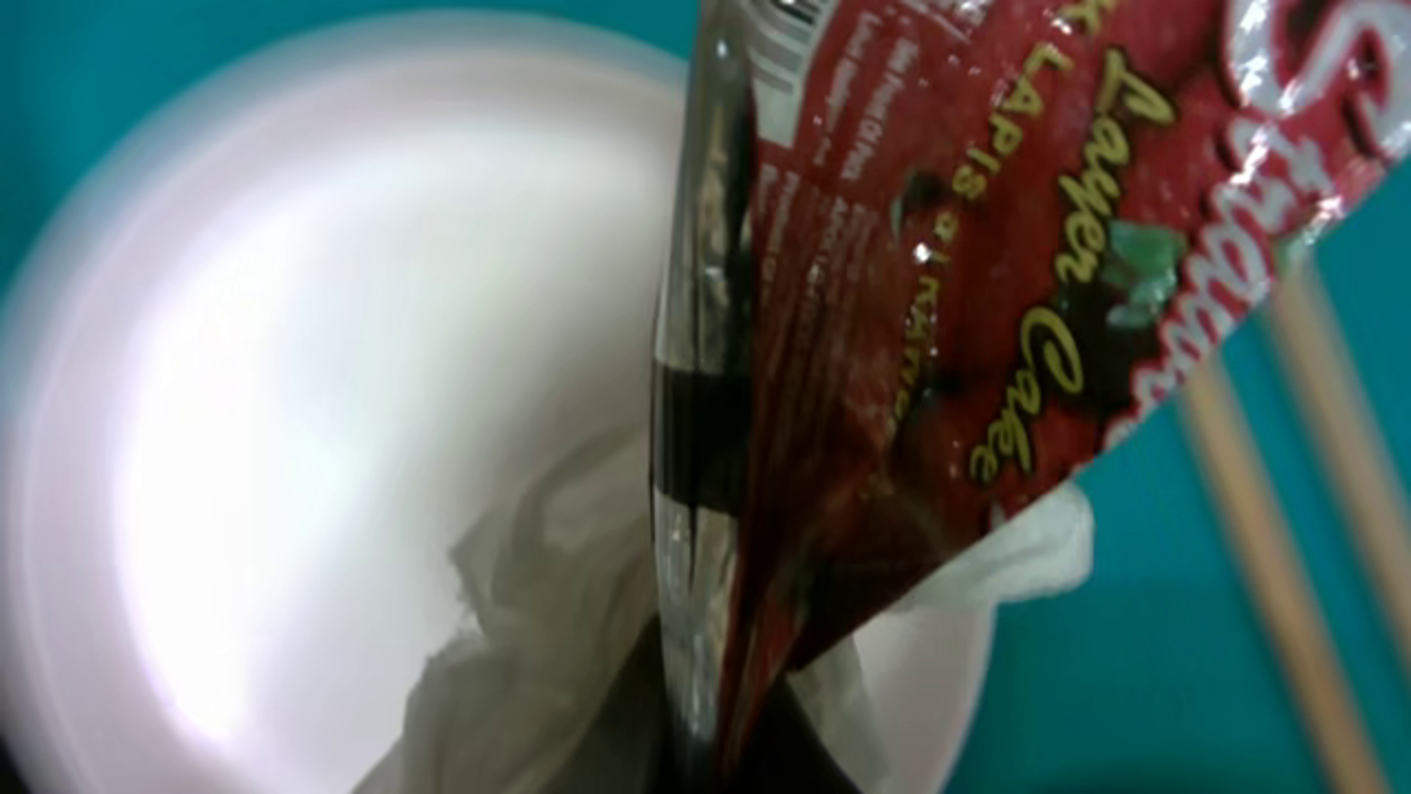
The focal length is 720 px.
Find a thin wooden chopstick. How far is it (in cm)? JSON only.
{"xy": [1257, 528], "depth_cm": 13.5}
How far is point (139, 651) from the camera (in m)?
0.14
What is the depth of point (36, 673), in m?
0.13
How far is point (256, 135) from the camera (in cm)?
12.9
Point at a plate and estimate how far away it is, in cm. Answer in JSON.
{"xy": [331, 316], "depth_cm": 14.0}
